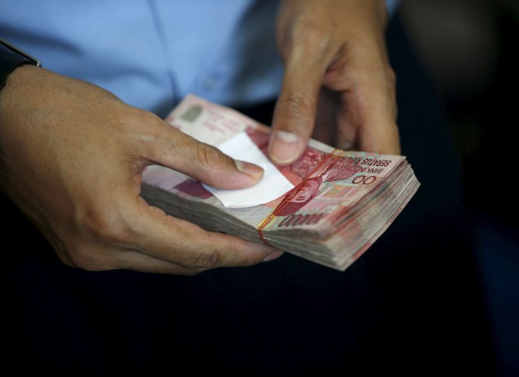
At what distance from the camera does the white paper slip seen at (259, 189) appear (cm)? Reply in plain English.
The white paper slip seen at (259, 189) sits 38.4cm from the camera.
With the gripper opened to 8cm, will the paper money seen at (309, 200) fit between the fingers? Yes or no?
Yes
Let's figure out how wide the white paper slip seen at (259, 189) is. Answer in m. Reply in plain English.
Width-wise, the white paper slip seen at (259, 189) comes in at 0.040m.
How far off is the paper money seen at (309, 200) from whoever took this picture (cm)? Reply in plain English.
The camera is separated from the paper money seen at (309, 200) by 36.1cm.
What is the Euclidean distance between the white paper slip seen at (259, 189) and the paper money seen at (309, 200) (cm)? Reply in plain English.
As the crow flies, the white paper slip seen at (259, 189) to the paper money seen at (309, 200) is 3.4cm.
